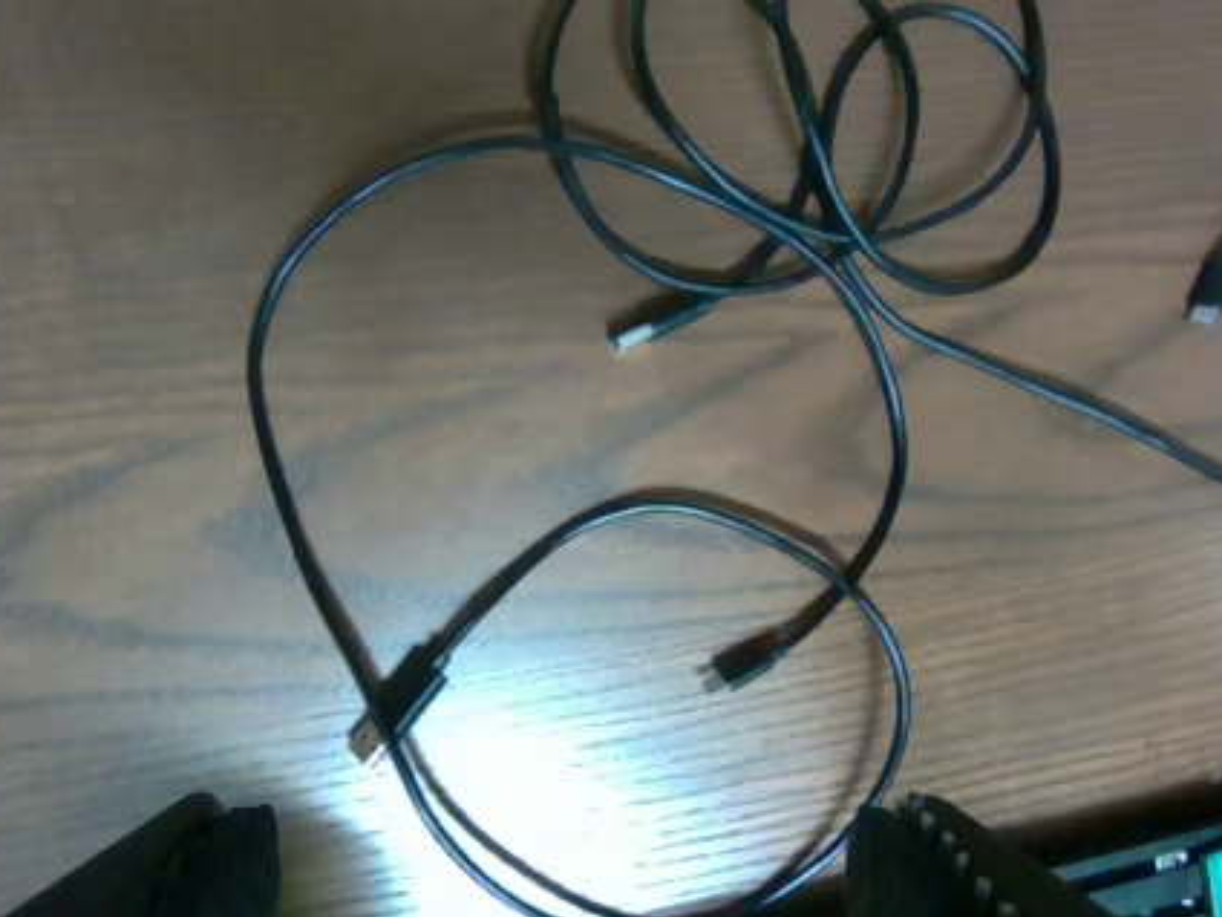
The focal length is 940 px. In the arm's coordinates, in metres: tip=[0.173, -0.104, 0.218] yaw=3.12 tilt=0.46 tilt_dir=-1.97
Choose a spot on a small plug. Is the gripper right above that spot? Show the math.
Small plug: pixel (1214, 284)
Going straight down, the gripper lands at: (443, 598)
Offset right in the image ≈ 0.292 m
Offset up in the image ≈ 0.119 m
Image right, in the arm's axes = (cos(yaw), sin(yaw)) = (cos(3.12), sin(3.12)) = (-1.000, 0.022)
Image up, in the arm's axes = (-sin(yaw), cos(yaw)) = (-0.022, -1.000)
Move = offset right × image right + offset up × image up = 0.292 × (-1.000, 0.022) + 0.119 × (-0.022, -1.000) = (-0.295, -0.113) m
Target = tip + move = (0.173, -0.104) + (-0.295, -0.113) = (-0.122, -0.217) m
Length of the move = √((-0.295)² + (-0.113)²) = 0.316 m
Lined up (within 0.02 m)? 0.316 ≥ 0.02, so no
